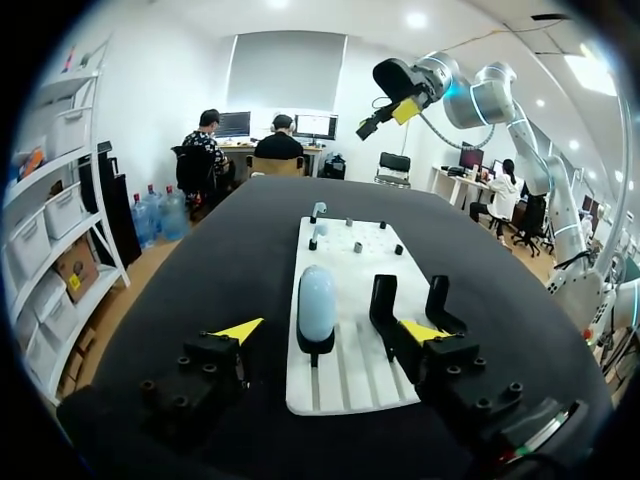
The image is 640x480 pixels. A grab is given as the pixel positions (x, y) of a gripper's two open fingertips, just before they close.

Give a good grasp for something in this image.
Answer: [[282, 319], [348, 316]]

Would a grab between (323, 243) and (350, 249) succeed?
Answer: No

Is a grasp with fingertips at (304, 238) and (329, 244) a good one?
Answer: Yes

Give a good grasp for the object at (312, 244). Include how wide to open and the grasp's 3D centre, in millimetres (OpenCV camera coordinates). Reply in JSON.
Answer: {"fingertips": [[306, 247], [329, 236]], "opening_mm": 46, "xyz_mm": [-15, -3, 279]}

